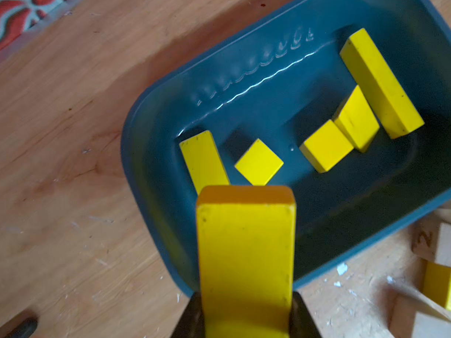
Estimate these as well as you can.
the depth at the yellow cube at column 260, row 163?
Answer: 20.3 cm
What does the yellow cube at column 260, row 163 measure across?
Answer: 2.9 cm
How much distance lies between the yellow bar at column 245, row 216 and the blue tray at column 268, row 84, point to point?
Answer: 18.9 cm
